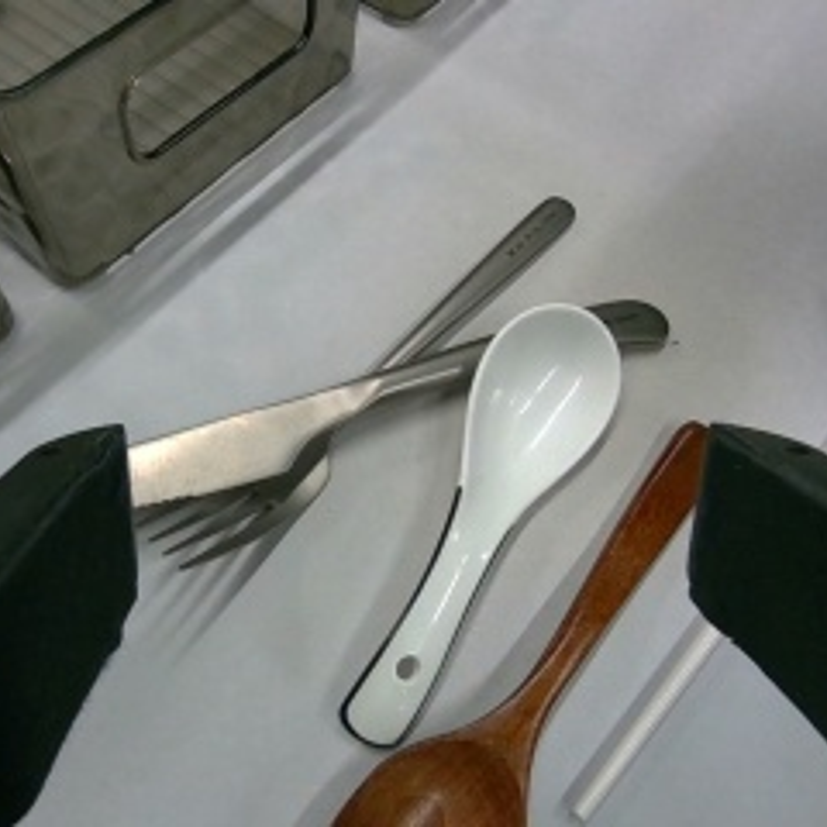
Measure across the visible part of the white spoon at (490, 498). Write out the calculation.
Actual span ≈ 13.5 cm
Edges: (369, 742), (585, 310)
Span in pixels = √((585 - 369)² + (742 - 310)²) = 483 px
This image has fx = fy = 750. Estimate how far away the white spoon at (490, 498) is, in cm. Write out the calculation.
Depth = focal length × actual span / span in pixels = 750 × 13.5 / 483 = 21.0 cm
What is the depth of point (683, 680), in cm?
19.9
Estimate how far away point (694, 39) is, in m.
0.33
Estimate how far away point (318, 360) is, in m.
0.24
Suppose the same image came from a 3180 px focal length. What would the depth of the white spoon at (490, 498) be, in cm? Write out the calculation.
Depth = focal length × actual span / span in pixels = 3180 × 13.5 / 483 = 88.9 cm
